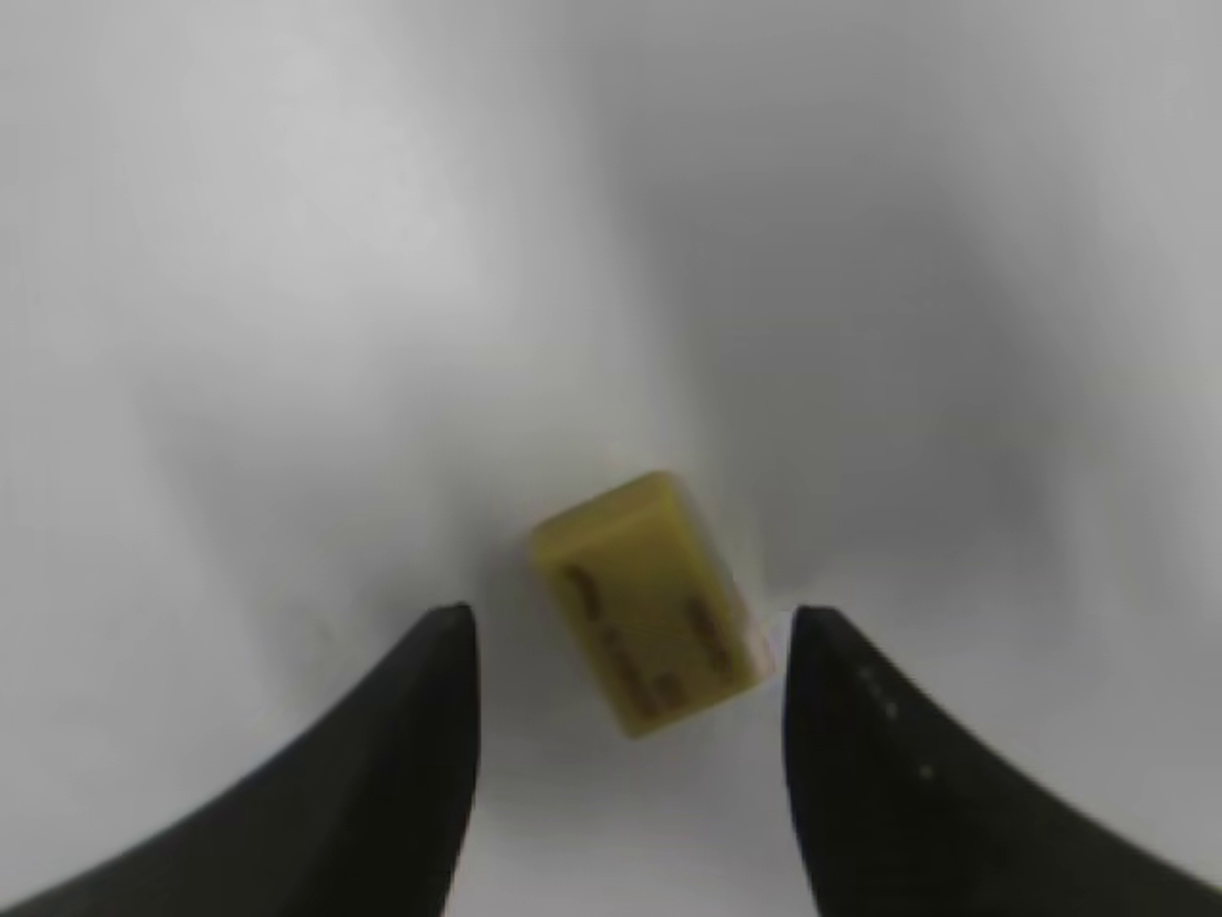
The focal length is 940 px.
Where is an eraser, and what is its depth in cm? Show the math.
Location: (642, 591)
Endpoints: (594, 500), (705, 707)
Apparent span = sqrt((705 - 594)^2 + (707 - 500)^2) = 235 px
Actual span ≈ 3.4 cm
Distance from the camera = focal length * actual span / apparent span = 940 * 3.4 / 235 = 13.6 cm
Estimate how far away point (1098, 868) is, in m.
0.07
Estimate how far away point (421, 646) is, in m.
0.10
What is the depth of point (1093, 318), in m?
0.13
